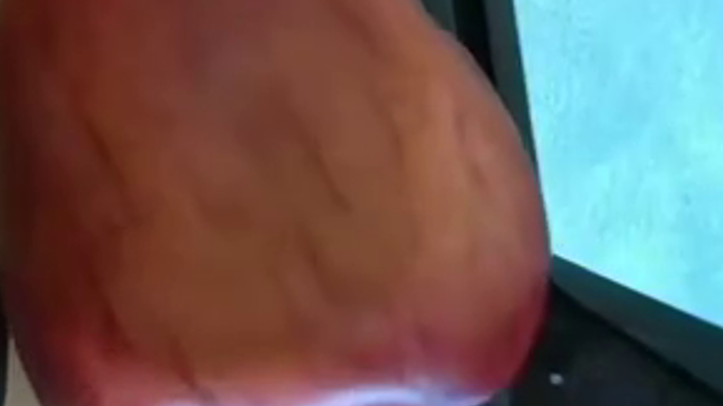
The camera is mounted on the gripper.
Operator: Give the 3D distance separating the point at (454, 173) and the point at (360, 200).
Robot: 0.4 in
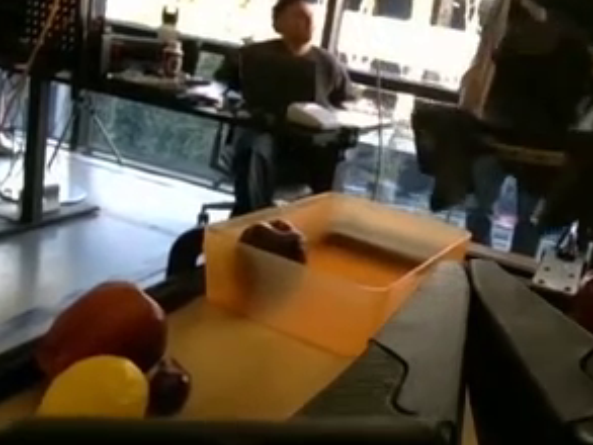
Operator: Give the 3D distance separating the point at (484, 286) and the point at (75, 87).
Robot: 99.3 in
